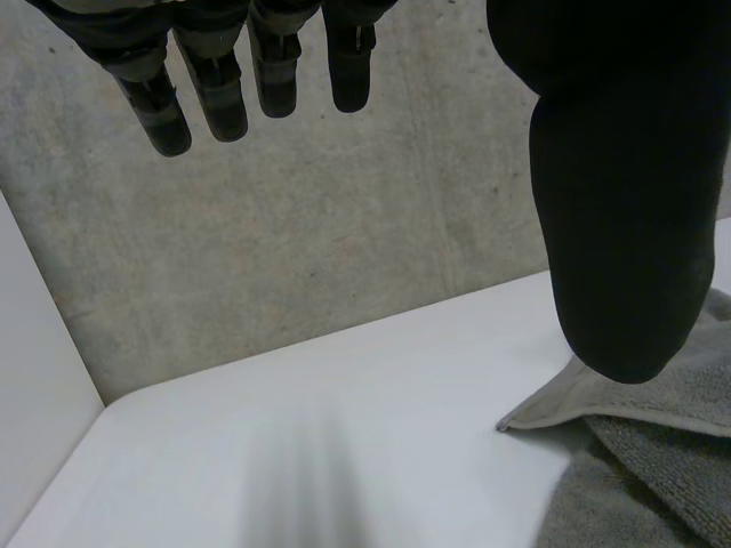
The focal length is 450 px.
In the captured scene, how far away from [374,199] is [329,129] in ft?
0.39

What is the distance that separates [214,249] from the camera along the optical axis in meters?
0.65

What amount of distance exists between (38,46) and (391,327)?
0.59 m

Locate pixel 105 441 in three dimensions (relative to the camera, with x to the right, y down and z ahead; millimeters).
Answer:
(-333, 209, 567)

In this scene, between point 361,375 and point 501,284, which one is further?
point 501,284

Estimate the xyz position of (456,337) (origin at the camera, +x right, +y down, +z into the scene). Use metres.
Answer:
(0.125, 0.083, 0.624)

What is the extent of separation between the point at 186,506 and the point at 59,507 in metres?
0.14

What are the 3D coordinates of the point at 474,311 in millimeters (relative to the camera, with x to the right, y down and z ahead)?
(163, 51, 679)

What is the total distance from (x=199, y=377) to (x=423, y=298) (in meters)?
0.37

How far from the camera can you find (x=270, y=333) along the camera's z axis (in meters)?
0.70

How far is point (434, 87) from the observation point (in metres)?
0.65

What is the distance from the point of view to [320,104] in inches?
24.60

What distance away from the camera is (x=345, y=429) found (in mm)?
491

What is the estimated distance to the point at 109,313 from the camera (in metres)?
0.65

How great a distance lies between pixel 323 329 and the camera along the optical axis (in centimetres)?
71.1

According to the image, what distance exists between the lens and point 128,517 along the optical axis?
0.44m

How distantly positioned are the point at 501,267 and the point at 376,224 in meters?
0.23

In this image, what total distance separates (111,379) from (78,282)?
0.15 meters

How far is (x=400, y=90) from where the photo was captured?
0.64m
